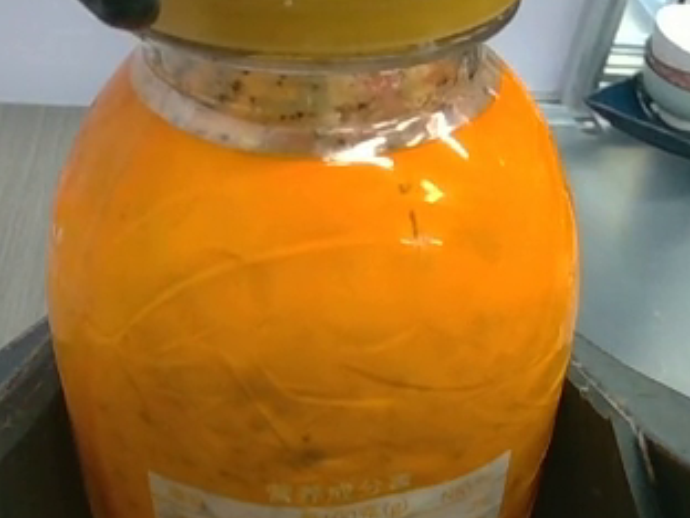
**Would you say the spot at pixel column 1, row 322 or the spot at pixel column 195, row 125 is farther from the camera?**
The spot at pixel column 1, row 322

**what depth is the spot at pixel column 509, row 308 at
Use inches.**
3.5 inches

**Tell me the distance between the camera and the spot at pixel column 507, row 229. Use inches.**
3.4 inches

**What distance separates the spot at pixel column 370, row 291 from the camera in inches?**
3.2 inches

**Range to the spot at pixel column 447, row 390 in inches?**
3.4 inches

